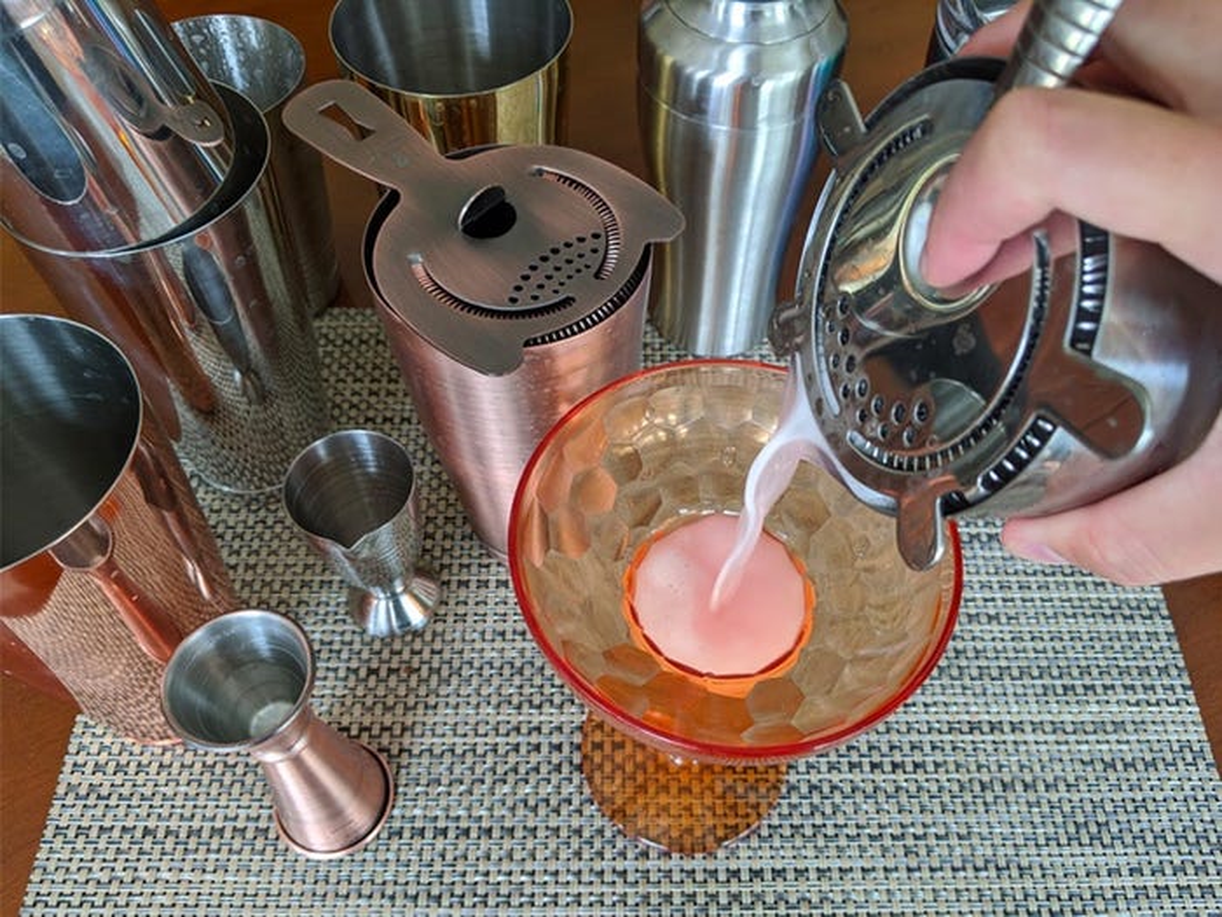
<question>How wide is the orange rimmed glass located at (657, 703), so I know how far to open the claw?
[A] 12 cm
[B] 22 cm</question>
<answer>[A] 12 cm</answer>
<question>Tell me if the copper cocktail shaker located at (494, 283) would slide into a 6 cm opening without touching the sides.
[A] No
[B] Yes</question>
<answer>[A] No</answer>
<question>Which is the more faraway one, the steel mixing tin located at (988, 350) or the orange rimmed glass located at (657, 703)?
[A] the orange rimmed glass
[B] the steel mixing tin</question>
<answer>[A] the orange rimmed glass</answer>
<question>From the image, estimate how long the small copper jigger located at (278, 729) really is.
[A] 25 cm
[B] 14 cm
[C] 8 cm</question>
<answer>[C] 8 cm</answer>
